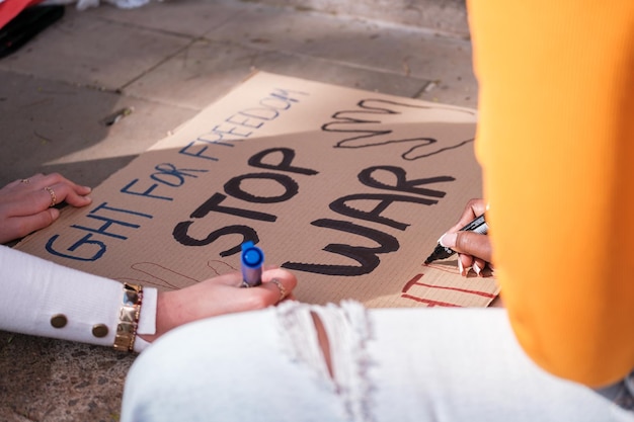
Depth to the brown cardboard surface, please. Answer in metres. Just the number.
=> 1.72
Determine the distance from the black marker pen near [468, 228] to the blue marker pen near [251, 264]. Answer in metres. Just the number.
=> 0.31
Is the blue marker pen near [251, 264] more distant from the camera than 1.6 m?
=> No
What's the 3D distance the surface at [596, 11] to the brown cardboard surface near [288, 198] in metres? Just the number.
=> 0.79
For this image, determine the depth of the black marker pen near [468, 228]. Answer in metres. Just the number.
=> 1.50
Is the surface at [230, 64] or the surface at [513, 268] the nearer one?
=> surface at [513, 268]
